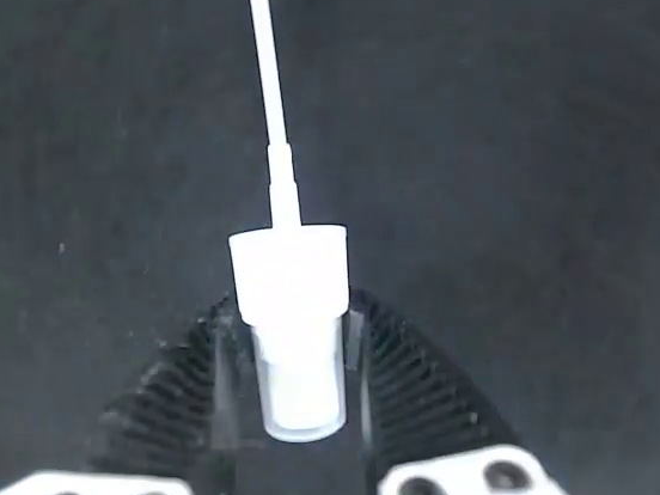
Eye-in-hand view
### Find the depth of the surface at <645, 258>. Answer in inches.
6.4in

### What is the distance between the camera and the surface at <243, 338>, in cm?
11.5cm

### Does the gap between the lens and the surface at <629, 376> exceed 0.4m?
no

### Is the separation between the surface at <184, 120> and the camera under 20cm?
yes

